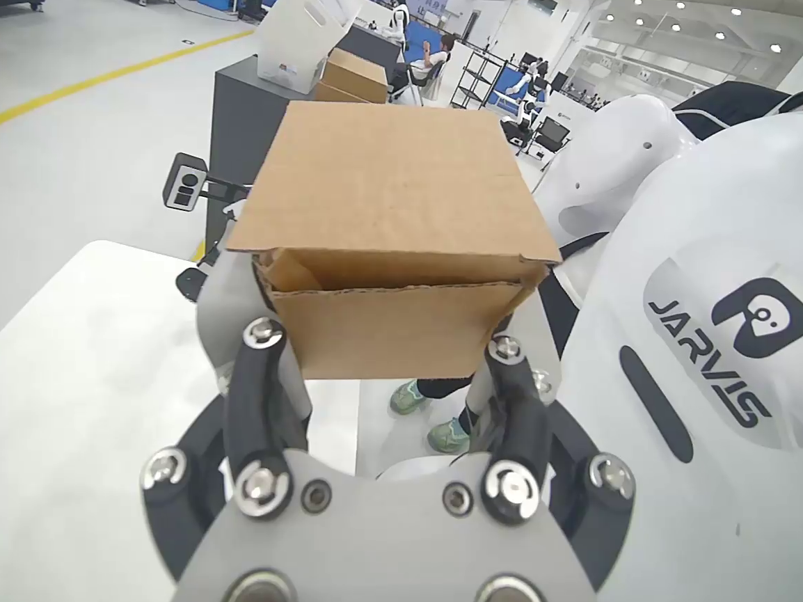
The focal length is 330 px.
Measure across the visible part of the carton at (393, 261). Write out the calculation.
True span ≈ 10.5 cm
Endpoints: (393, 106), (393, 378)
Span in pixels = 378 - 106 = 272 px
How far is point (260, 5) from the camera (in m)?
5.757
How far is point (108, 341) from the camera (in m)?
0.536
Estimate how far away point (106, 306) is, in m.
0.577
